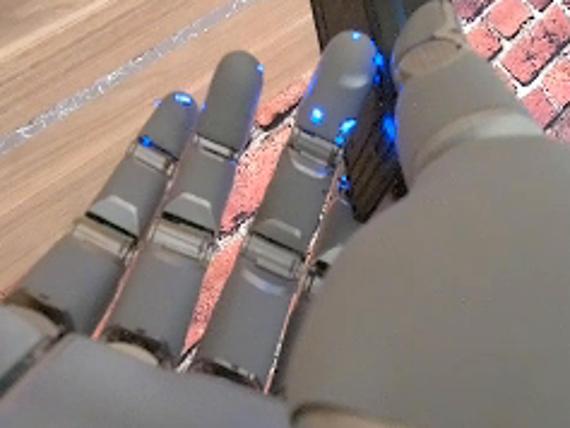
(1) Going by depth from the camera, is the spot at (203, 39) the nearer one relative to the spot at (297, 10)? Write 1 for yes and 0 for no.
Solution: 1
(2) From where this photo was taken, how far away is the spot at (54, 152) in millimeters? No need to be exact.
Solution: Approximately 384 mm
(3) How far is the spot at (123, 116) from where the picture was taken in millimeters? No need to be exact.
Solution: Approximately 422 mm
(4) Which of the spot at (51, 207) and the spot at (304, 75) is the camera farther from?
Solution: The spot at (304, 75)
